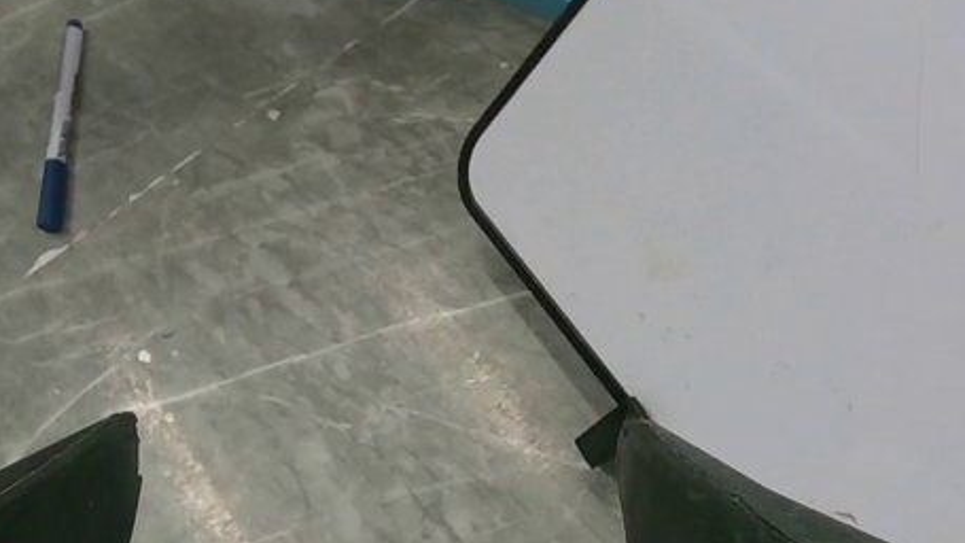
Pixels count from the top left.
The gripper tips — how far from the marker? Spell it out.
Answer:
thirty-five centimetres
